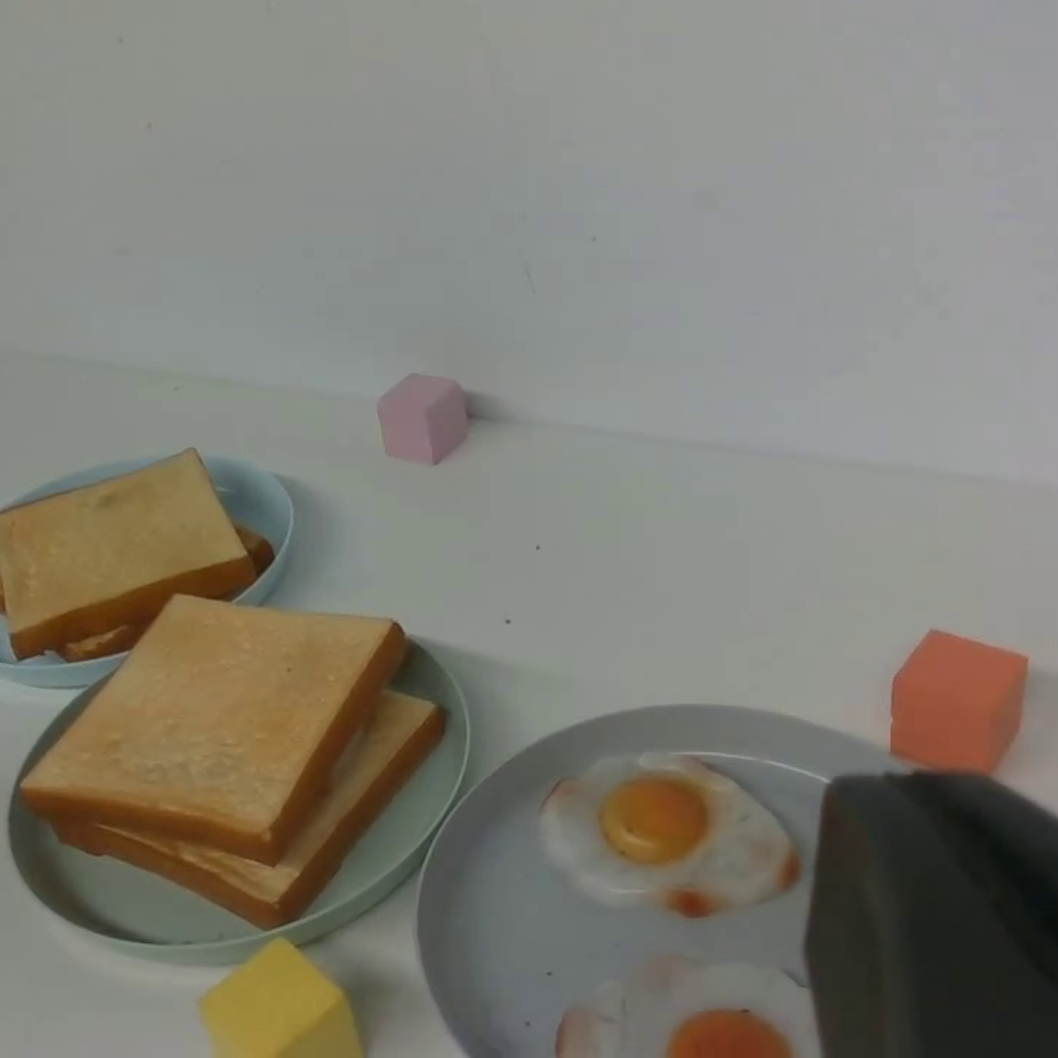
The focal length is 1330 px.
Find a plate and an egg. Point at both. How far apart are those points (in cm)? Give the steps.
Plate: at (105, 898), depth: about 50.5 cm
Egg: at (660, 835), depth: about 46.8 cm
Offset across the image: about 20.5 cm
Depth offset = 50.5 - 46.8 = 3.7 cm
Straight-line distance = sqrt(offset across the image^2 + depth offset^2) = sqrt(20.5^2 + 3.7^2) = 20.8 cm
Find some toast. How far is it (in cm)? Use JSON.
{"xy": [196, 754], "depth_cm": 50.1}
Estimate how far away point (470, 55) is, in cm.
62.5
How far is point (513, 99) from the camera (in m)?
0.627
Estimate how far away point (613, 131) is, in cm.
61.2
